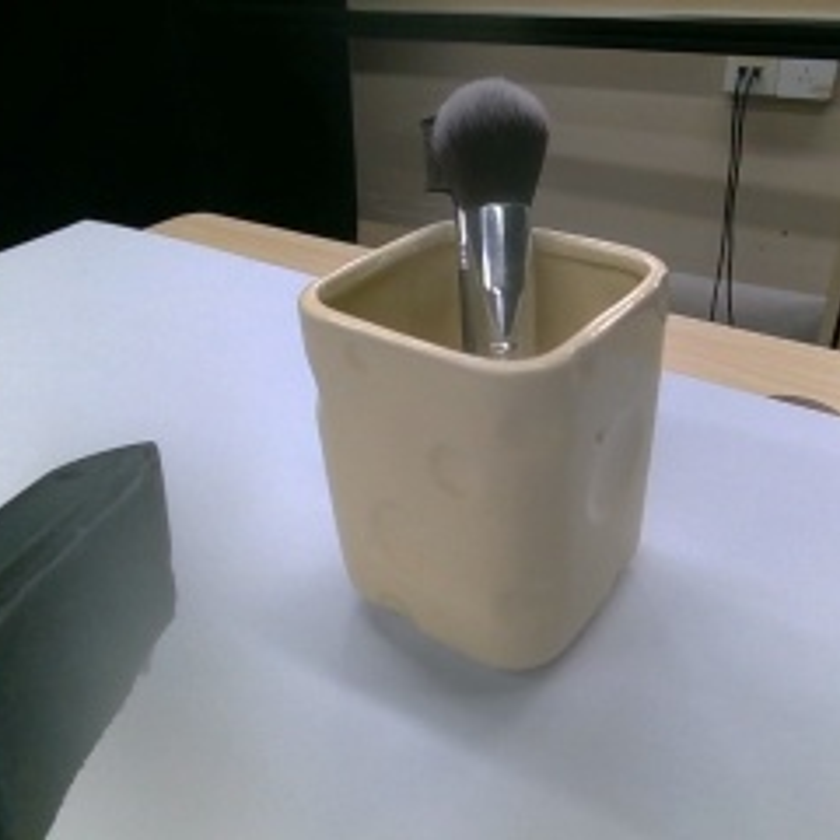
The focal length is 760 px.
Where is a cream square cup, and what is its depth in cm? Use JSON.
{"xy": [484, 456], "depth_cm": 17.8}
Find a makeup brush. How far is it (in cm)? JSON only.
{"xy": [491, 201], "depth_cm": 22.4}
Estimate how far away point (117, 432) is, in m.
0.348
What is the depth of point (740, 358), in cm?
42.0
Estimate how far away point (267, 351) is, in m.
0.408
